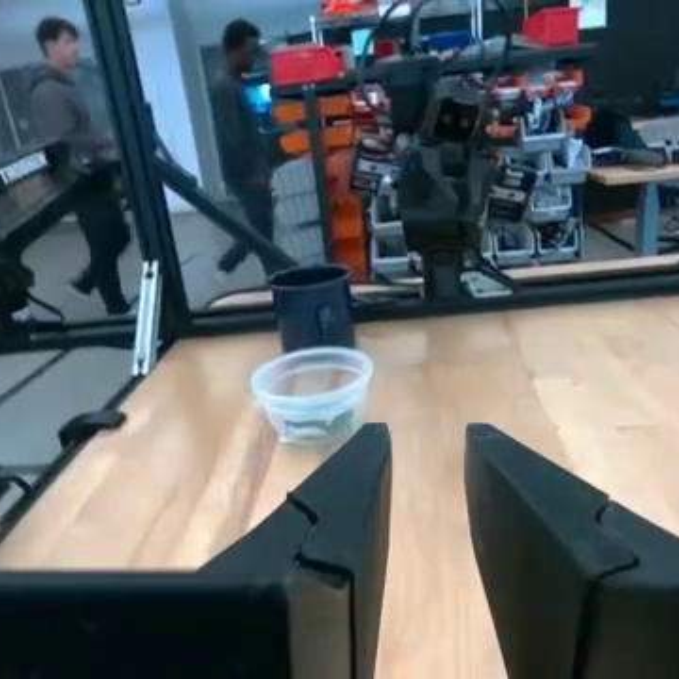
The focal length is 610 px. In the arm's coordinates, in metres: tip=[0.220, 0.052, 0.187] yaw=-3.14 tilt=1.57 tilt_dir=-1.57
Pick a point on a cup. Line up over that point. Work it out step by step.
Cup: at (315, 398)
Spot straight below the gripper: below the image
Gap right in the image ≈ -0.070 m
Gap up in the image ≈ 0.348 m
Image right, in the arm's axes = (cos(yaw), sin(yaw)) = (cos(-3.14), sin(-3.14)) = (-1.000, -0.002)
Image up, in the arm's axes = (-sin(yaw), cos(yaw)) = (0.002, -1.000)
Move = gap right × image right + gap up × image up = -0.070 × (-1.000, -0.002) + 0.348 × (0.002, -1.000) = (0.071, -0.348) m
New position = tip + move = (0.220, 0.052) + (0.071, -0.348) = (0.291, -0.296) m
Length of the move = √(0.071² + (-0.348)²) = 0.355 m
Lined up to begin with (within 0.02 m)? 0.355 ≥ 0.02, so no
